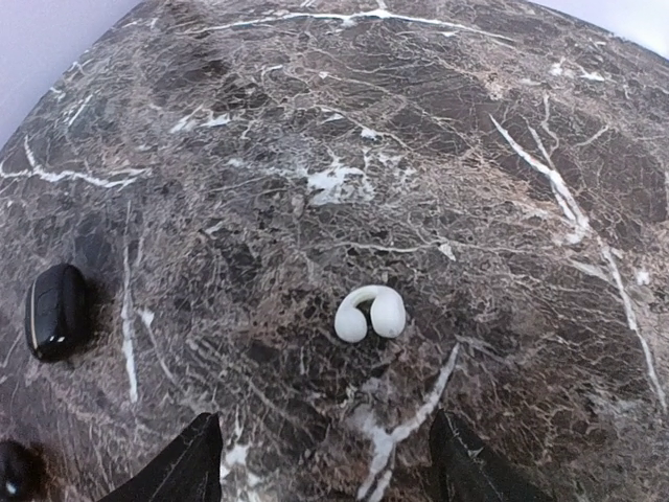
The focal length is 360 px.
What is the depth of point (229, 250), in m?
0.165
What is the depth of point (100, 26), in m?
0.369
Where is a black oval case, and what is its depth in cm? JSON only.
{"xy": [56, 321], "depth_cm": 14.6}
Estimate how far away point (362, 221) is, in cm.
15.9
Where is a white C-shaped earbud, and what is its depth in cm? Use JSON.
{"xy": [387, 313], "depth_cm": 12.8}
